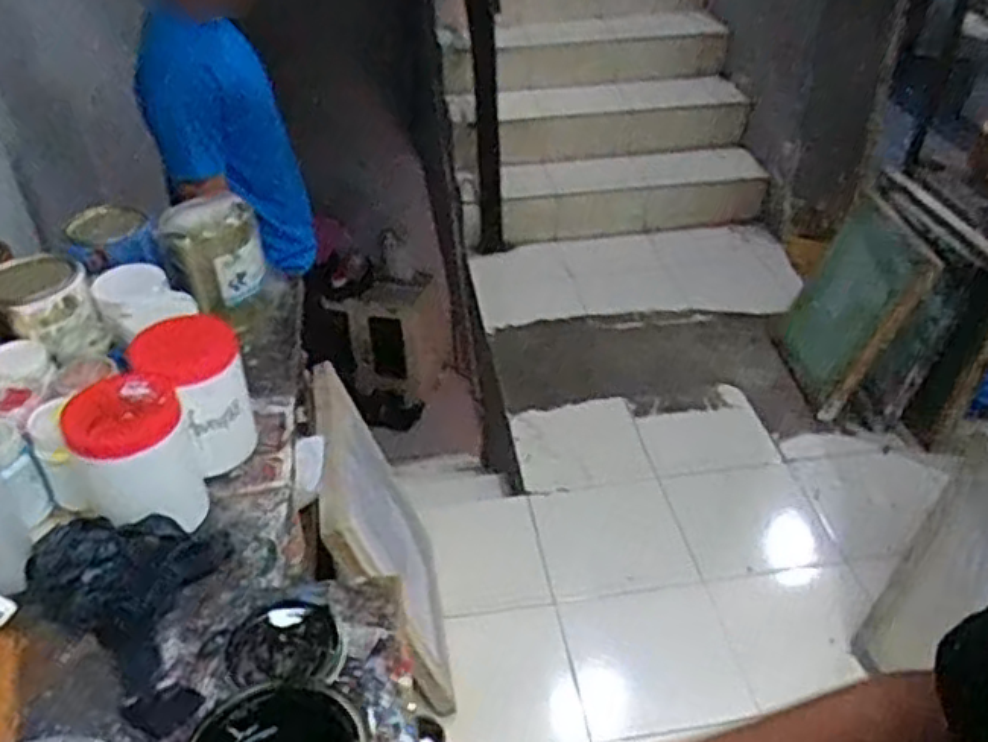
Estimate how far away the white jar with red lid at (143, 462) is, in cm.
83.6
